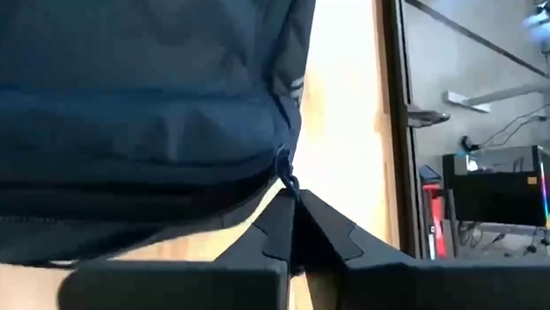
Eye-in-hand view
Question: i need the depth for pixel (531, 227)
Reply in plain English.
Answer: Relative to the camera, pixel (531, 227) sits at a depth of 1.648 m.

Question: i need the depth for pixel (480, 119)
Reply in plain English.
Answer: Relative to the camera, pixel (480, 119) sits at a depth of 2.384 m.

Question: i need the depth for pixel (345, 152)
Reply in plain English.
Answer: Relative to the camera, pixel (345, 152) sits at a depth of 0.308 m.

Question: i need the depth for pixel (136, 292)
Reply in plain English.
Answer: Relative to the camera, pixel (136, 292) sits at a depth of 0.035 m.

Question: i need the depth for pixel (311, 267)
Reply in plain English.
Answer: Relative to the camera, pixel (311, 267) sits at a depth of 0.083 m.

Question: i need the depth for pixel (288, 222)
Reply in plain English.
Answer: Relative to the camera, pixel (288, 222) sits at a depth of 0.076 m.

